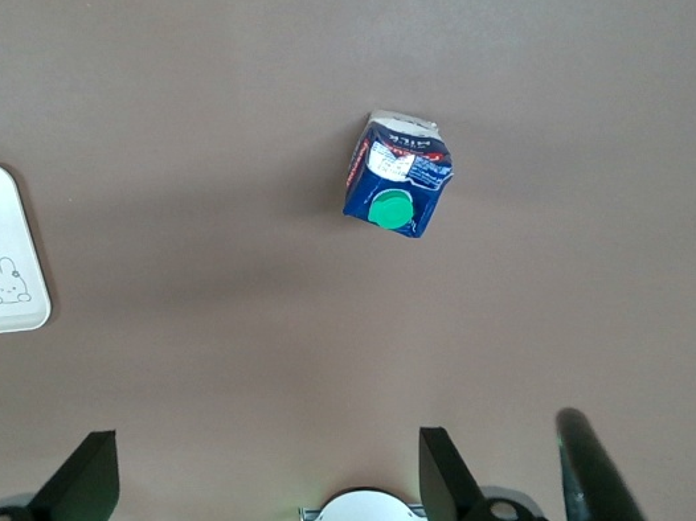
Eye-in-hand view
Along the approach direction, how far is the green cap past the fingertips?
The green cap is 9.4 inches ahead.
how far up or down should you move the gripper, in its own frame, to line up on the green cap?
A correction of 2.5 inches up.
